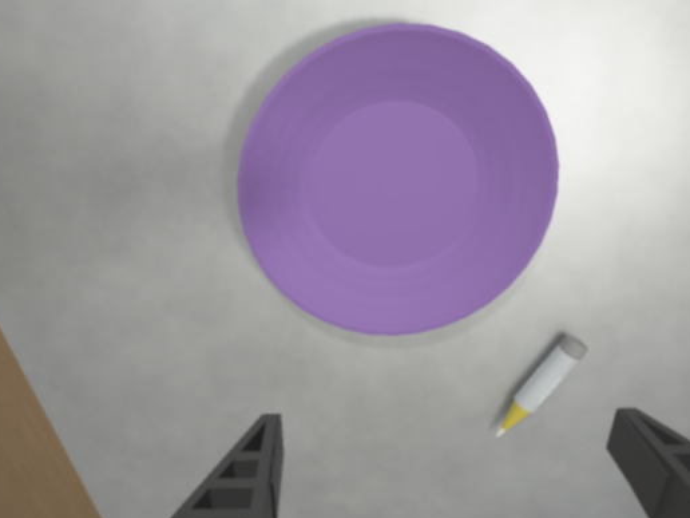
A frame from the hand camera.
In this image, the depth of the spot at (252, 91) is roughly twenty-nine centimetres.
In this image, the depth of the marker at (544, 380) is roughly thirty-five centimetres.
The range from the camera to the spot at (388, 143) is thirty centimetres.
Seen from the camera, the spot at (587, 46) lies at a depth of twenty-nine centimetres.
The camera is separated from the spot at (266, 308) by thirty-five centimetres.
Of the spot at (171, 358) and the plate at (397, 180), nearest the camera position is the plate at (397, 180).
